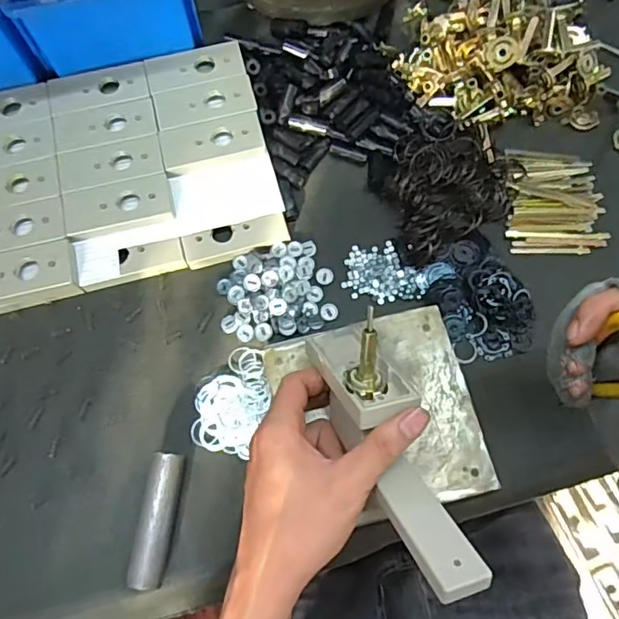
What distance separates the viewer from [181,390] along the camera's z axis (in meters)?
0.444

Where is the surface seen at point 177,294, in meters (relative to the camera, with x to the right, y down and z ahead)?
(-0.115, -0.013, 0.470)

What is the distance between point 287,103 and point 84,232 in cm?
21.7

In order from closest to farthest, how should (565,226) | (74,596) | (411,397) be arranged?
(411,397) < (74,596) < (565,226)

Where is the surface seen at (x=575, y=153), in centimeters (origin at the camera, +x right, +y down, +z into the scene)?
(25.2, -14.8, 50.9)

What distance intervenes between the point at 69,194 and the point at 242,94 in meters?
0.183

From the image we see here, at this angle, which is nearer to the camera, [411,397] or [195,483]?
[411,397]

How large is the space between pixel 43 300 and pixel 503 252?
15.94 inches

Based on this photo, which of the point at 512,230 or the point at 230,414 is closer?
the point at 230,414

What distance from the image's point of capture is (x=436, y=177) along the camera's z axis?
0.488 meters

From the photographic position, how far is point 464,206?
0.486m

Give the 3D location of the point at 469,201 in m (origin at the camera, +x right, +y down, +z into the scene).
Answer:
(0.144, -0.097, 0.485)

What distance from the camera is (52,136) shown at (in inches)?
19.53

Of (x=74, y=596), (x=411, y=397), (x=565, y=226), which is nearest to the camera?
(x=411, y=397)

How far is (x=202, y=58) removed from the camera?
523 millimetres

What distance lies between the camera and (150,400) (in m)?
0.443

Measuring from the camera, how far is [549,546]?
52.2cm

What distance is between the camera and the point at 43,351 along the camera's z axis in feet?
1.501

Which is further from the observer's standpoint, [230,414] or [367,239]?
[367,239]

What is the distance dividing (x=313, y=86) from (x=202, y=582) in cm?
44.2

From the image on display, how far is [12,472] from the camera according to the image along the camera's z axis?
42.3cm

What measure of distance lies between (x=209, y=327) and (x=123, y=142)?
193mm

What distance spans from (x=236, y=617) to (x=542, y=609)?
1.086 feet
